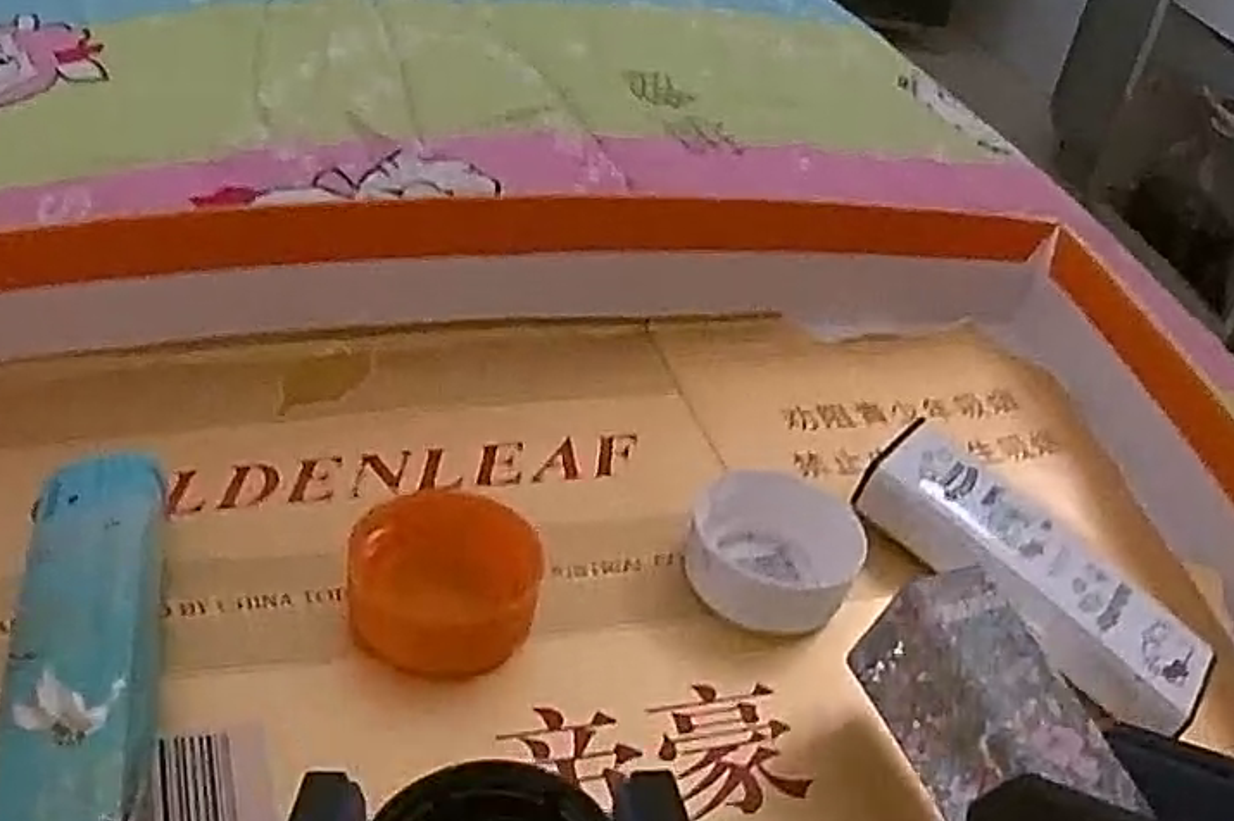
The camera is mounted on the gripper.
* **true width of the white cap:** 3 cm
* **distance camera to the white cap:** 17 cm
